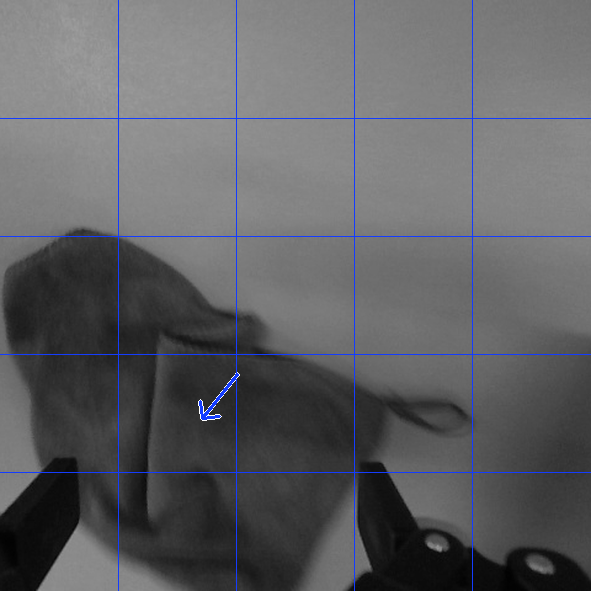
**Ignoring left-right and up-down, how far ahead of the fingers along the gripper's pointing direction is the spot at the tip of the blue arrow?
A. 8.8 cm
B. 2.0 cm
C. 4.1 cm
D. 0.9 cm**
A

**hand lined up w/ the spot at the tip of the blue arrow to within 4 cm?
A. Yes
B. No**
A

